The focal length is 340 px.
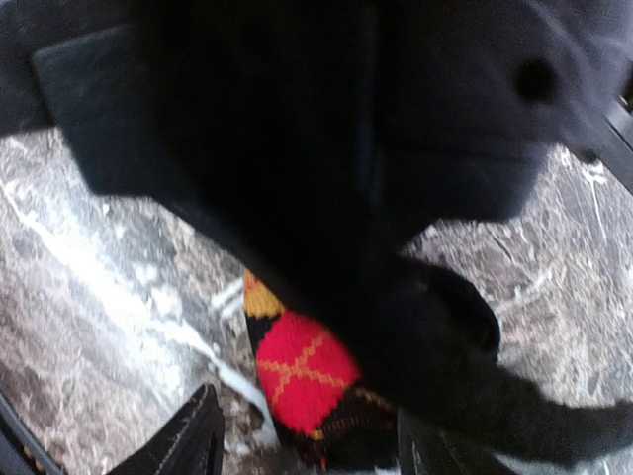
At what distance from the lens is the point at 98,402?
10.9 centimetres

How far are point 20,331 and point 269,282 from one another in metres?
0.117

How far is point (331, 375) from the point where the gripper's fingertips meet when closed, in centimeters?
1.3

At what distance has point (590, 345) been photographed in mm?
154

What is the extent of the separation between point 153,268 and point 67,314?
44mm

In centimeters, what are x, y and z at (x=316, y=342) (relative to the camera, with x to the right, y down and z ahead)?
(0.3, 3.3, 10.3)

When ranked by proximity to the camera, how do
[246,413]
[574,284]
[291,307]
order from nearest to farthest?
[246,413] → [291,307] → [574,284]

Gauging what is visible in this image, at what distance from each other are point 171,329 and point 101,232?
48 mm

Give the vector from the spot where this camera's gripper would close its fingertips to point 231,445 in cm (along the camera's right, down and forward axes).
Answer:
(-1.8, -0.4, -2.8)

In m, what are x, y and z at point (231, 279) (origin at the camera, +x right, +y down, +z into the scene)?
(-0.028, 0.016, 0.124)

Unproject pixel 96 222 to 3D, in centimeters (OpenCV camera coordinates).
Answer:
(-8.4, -0.6, 11.8)

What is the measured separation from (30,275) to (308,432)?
0.126 metres

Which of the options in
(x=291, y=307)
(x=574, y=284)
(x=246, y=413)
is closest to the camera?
(x=246, y=413)

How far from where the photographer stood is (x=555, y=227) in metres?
0.156

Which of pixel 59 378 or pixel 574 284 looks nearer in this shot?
pixel 59 378

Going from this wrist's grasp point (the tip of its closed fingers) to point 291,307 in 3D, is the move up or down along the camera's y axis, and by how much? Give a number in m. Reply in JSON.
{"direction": "up", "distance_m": 0.030}

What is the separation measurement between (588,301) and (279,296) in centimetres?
19.2

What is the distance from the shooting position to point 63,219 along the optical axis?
0.115 m

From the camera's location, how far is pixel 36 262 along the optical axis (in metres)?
0.111

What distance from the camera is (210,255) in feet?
0.407

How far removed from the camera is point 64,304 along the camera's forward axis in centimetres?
11.2

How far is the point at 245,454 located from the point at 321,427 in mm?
26

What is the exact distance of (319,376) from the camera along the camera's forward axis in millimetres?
97

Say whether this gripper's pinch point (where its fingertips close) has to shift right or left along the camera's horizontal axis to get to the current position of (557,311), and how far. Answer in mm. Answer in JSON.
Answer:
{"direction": "right", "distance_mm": 139}

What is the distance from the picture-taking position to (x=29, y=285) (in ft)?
0.358

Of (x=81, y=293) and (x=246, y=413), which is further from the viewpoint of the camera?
(x=81, y=293)

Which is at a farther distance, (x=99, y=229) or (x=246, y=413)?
(x=99, y=229)
